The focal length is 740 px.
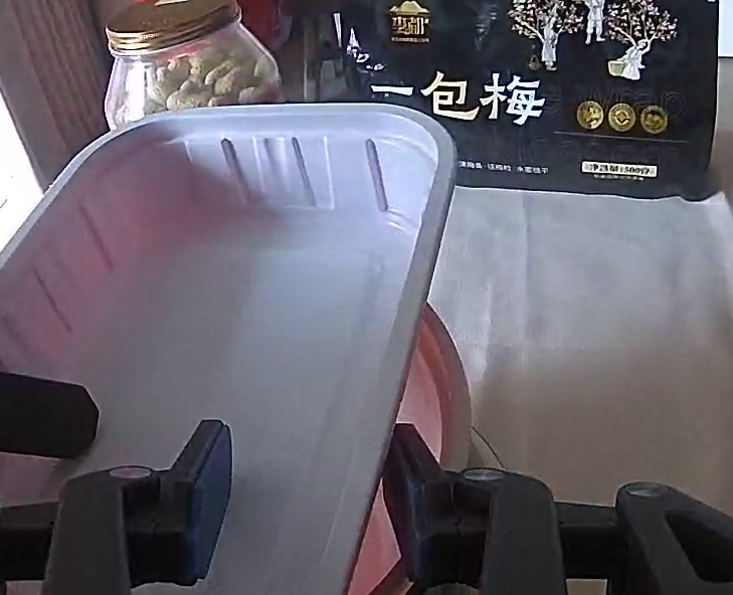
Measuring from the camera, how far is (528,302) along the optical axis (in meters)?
0.40

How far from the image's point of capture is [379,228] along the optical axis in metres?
0.20

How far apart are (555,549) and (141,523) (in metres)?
0.05

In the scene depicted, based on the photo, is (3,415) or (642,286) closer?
(3,415)

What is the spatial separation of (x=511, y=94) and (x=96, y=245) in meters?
0.32

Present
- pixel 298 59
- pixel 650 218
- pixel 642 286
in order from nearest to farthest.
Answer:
pixel 642 286 → pixel 650 218 → pixel 298 59

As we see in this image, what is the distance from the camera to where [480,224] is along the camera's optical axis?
46.1 centimetres

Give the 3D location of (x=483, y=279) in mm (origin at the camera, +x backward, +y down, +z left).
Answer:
(-420, -10, -66)

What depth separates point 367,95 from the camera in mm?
483

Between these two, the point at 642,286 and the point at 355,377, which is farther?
the point at 642,286

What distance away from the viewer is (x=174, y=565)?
9.3 centimetres

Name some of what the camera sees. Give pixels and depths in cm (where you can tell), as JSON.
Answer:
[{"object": "tray", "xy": [215, 265], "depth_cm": 20.6}, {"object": "pink bowl", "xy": [429, 387]}]

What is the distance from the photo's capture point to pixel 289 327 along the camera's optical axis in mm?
188

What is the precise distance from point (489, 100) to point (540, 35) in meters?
0.05

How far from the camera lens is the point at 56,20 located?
1370mm

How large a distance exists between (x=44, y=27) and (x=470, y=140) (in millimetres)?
1196

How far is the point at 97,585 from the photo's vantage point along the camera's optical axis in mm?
66

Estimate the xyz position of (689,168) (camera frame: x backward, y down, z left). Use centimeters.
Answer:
(-43.0, -7.7, -20.1)
